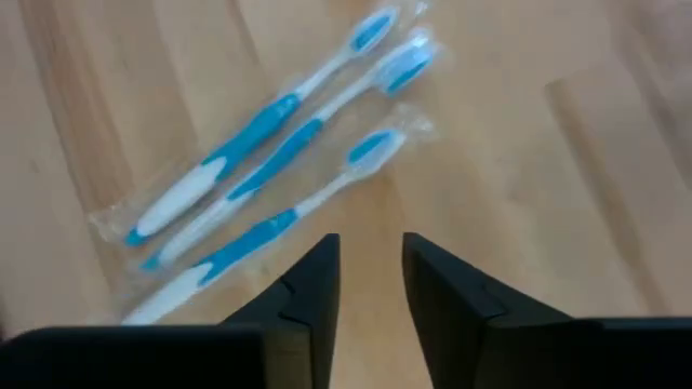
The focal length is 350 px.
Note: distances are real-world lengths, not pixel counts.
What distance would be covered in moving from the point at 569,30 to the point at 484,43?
0.042m

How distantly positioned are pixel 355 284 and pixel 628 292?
0.430 ft

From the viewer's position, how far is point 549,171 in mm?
172

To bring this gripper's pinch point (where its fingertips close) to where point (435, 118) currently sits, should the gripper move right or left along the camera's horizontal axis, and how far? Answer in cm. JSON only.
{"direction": "right", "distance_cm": 3.5}

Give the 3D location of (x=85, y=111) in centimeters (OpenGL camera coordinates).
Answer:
(-14.4, 4.4, -19.4)

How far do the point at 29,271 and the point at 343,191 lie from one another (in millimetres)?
178

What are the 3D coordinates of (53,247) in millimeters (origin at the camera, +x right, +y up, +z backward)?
(-159, -31, -191)

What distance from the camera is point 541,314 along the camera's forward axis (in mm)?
60

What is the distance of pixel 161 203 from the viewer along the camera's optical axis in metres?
0.184

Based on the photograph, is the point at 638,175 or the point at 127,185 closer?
the point at 638,175

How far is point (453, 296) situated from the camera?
7.1 cm

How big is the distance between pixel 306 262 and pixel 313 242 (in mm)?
96

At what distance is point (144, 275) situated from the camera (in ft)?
0.603

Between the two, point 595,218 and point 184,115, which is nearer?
point 595,218

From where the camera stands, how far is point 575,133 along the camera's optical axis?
0.172 m

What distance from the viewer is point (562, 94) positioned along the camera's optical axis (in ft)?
0.570

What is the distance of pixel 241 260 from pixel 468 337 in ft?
0.451

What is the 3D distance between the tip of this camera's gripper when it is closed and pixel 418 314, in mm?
24

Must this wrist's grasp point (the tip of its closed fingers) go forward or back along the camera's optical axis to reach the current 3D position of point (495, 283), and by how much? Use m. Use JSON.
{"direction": "back", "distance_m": 0.036}

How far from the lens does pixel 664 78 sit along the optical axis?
0.170 metres

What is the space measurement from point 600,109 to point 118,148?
0.825 feet

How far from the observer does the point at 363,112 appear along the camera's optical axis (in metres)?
0.181

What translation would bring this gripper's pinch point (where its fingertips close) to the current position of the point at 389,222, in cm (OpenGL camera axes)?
(1.2, 0.3, -6.7)

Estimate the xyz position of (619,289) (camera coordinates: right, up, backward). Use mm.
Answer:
(132, -47, -167)
